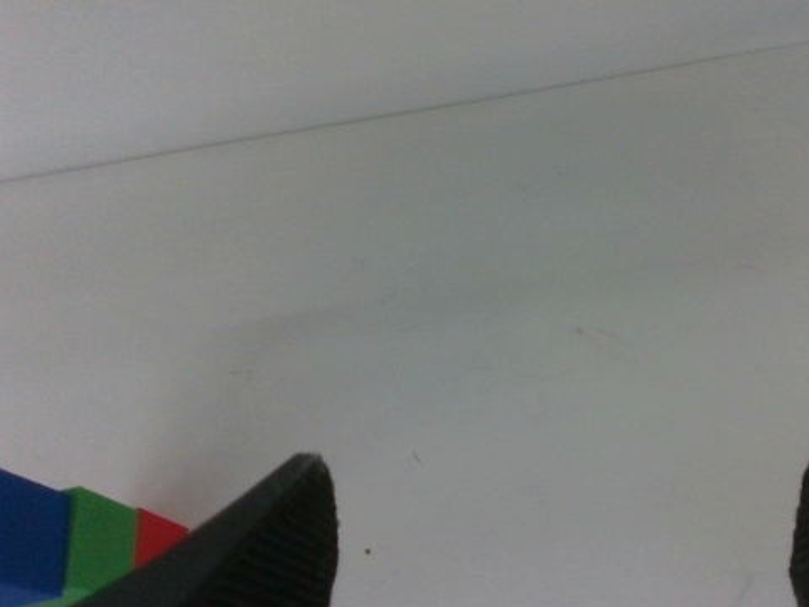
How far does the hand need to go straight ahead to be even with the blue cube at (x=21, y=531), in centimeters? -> about 19.0 centimeters
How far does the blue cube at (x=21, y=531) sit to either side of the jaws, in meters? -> left 0.238 meters
